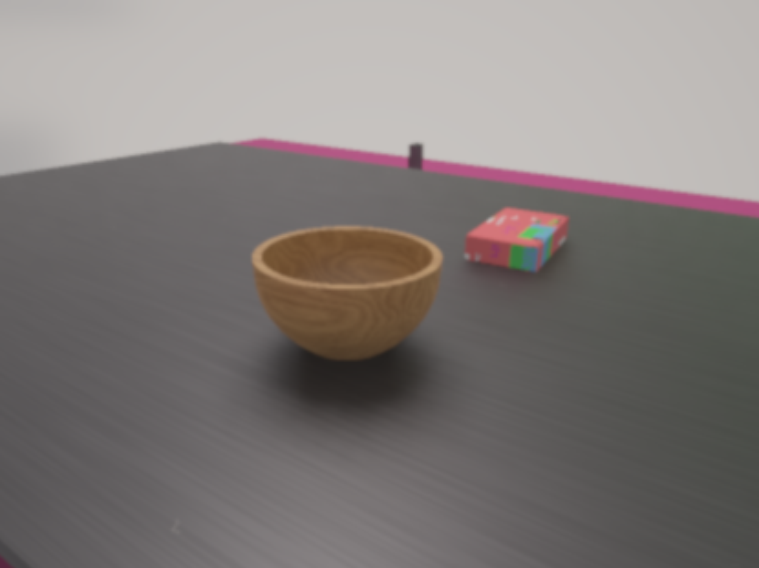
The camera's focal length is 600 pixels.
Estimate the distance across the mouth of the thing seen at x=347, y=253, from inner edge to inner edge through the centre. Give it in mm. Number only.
74
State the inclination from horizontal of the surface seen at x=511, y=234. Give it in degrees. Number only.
2
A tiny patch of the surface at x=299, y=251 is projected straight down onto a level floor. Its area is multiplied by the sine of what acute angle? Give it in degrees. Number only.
5
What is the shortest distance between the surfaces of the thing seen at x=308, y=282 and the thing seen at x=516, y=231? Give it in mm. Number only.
94
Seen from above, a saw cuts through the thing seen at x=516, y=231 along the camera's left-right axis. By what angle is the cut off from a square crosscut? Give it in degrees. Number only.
28
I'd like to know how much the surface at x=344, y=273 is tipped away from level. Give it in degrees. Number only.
66
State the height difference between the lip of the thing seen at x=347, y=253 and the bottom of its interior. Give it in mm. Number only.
38
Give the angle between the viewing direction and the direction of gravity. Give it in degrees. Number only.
68
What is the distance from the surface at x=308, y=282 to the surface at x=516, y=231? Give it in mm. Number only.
197
